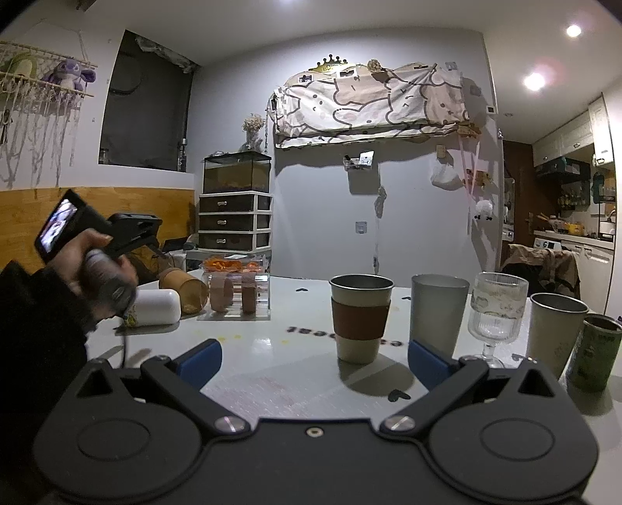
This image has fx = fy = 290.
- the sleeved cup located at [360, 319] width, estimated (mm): 67
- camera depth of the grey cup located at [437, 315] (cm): 31.4
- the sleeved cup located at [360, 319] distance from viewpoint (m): 0.336
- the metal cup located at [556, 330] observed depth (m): 0.232
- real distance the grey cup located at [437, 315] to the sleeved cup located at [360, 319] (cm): 9.2
